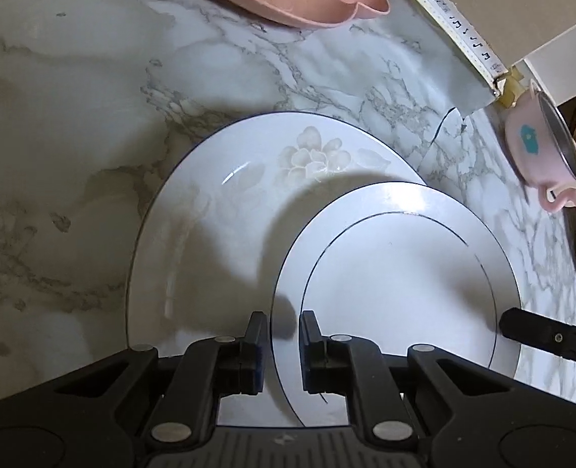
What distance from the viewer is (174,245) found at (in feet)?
0.429

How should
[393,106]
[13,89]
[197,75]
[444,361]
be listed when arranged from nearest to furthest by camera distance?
[444,361] < [13,89] < [197,75] < [393,106]

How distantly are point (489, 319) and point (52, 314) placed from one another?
0.754ft

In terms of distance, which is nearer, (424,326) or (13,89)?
(13,89)

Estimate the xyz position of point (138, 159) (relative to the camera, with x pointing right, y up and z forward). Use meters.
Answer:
(-0.074, 0.037, 0.176)

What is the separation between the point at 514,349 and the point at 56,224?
256 millimetres

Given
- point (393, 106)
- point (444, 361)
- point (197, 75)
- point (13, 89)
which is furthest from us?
point (393, 106)

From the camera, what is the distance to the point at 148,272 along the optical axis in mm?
124

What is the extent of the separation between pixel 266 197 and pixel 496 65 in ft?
1.011

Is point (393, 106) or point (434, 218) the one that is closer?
point (434, 218)

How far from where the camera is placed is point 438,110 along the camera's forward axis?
13.58 inches

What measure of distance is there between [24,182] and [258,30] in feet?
0.622

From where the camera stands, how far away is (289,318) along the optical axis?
162mm

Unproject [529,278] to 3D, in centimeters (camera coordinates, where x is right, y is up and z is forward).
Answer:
(27.2, -5.2, 36.2)

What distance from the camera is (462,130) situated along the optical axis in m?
0.356

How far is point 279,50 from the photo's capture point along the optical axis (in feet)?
0.824

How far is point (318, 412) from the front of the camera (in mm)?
159

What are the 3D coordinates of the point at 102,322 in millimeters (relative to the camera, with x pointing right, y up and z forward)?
(-81, -39, 149)

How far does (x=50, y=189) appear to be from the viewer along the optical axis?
149 mm

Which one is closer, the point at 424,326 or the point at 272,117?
the point at 272,117

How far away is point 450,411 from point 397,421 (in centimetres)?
1.2

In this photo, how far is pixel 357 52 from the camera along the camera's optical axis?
30.2 cm

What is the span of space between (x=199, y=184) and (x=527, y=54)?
0.341m
